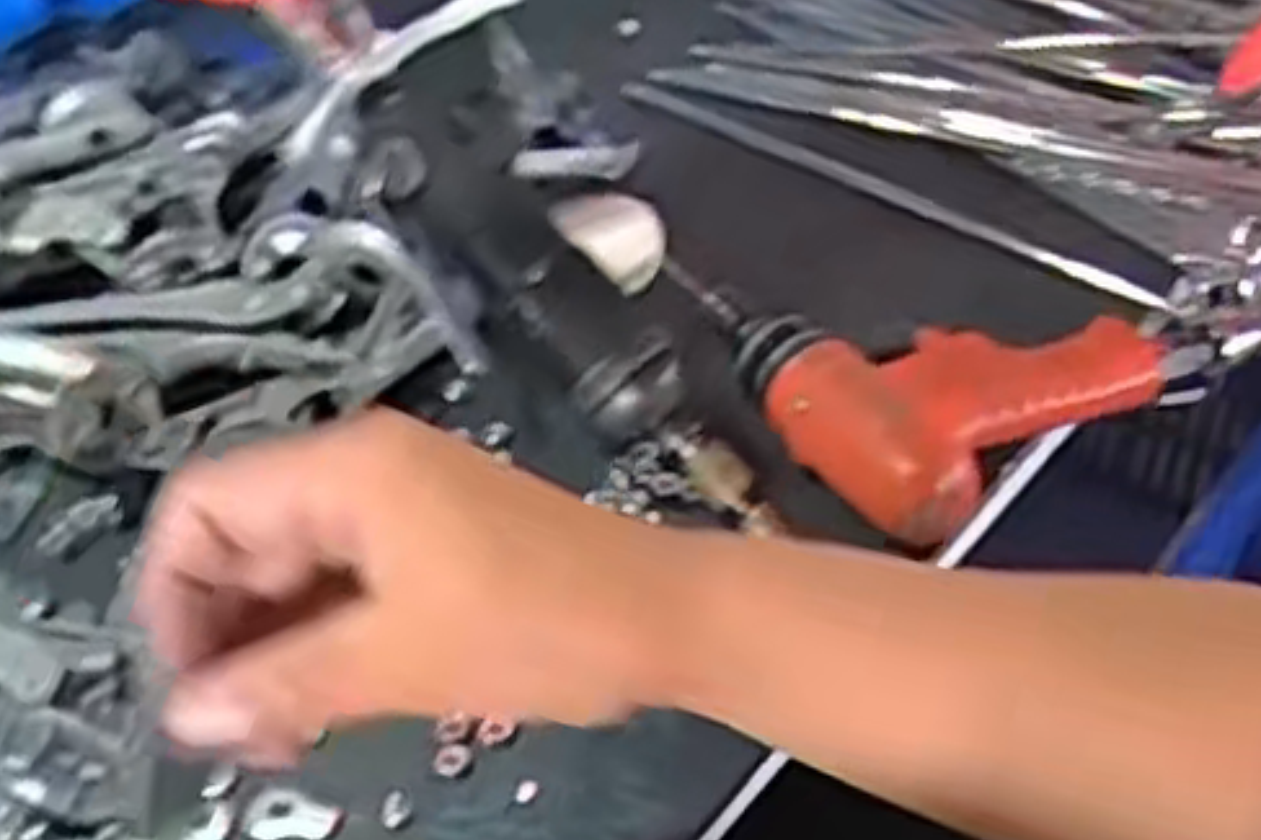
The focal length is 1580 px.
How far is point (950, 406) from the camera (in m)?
0.597
